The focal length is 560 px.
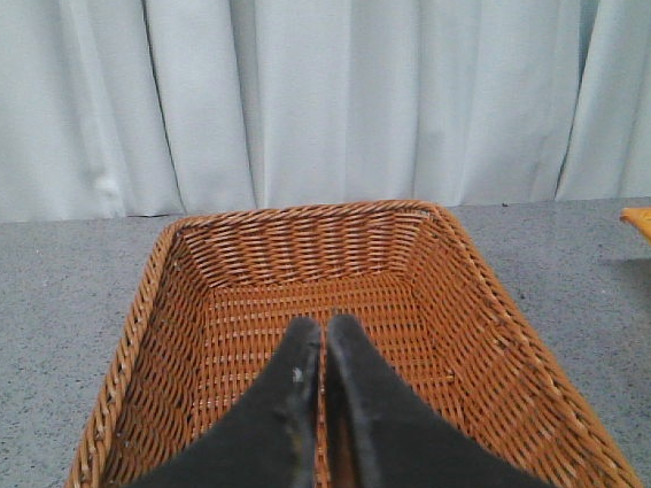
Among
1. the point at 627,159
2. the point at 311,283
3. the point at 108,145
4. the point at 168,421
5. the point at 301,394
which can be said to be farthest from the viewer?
the point at 627,159

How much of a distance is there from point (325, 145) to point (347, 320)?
512mm

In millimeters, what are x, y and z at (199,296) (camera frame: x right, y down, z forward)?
(-101, 42, 455)

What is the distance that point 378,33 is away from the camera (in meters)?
0.555

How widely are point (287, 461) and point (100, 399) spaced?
0.265m

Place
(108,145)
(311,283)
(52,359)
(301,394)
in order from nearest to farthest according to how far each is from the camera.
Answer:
(301,394)
(52,359)
(311,283)
(108,145)

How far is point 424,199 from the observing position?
2.185 ft

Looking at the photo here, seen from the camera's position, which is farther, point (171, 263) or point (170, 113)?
point (170, 113)

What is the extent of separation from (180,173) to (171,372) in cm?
30.1

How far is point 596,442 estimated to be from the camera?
265 millimetres

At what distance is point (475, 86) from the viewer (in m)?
0.580

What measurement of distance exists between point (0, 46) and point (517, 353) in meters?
0.535

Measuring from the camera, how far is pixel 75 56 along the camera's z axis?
1.800 ft

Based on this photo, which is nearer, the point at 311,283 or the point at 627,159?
the point at 311,283

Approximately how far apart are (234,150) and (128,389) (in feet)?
1.116

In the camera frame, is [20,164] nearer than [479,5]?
No

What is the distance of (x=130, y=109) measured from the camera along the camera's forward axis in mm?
564

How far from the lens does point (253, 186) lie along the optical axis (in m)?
0.635

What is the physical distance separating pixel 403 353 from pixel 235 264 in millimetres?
166

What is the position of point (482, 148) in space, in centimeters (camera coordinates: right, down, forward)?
(16.9, -10.2, 60.8)

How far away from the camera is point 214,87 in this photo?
1.832 feet

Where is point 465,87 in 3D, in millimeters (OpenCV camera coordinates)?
(147, -164, 592)

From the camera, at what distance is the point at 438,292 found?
0.428 meters
